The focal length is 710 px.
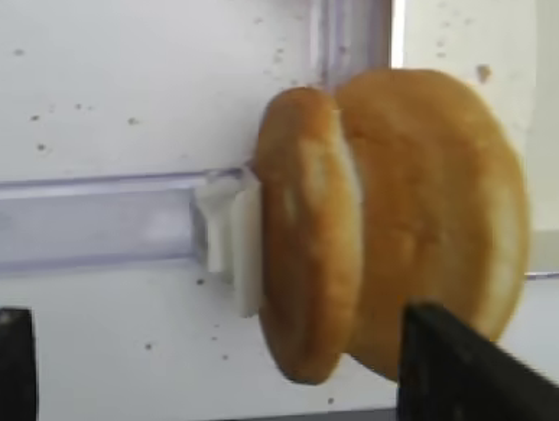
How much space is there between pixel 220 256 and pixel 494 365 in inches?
5.15

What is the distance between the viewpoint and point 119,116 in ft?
0.82

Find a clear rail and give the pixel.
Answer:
(26,226)

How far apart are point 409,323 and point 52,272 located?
0.572 ft

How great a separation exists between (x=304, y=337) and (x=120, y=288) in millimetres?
99

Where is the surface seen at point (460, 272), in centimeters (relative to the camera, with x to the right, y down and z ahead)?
(4.7, 1.6, 19.3)

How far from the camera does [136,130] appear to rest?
0.824ft

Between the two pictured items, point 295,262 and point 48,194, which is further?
point 48,194

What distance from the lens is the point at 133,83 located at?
0.811ft

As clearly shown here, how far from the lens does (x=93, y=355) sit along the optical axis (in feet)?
0.87

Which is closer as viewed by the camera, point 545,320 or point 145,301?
point 145,301

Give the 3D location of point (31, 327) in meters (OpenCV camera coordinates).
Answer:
(-0.042, 0.020, 0.117)

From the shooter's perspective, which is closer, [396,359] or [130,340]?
[396,359]

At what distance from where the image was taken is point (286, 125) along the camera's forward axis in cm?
19.7

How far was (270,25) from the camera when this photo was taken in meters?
0.25

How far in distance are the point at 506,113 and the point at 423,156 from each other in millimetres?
91

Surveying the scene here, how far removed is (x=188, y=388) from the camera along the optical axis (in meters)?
0.28

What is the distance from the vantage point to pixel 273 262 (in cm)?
21.0
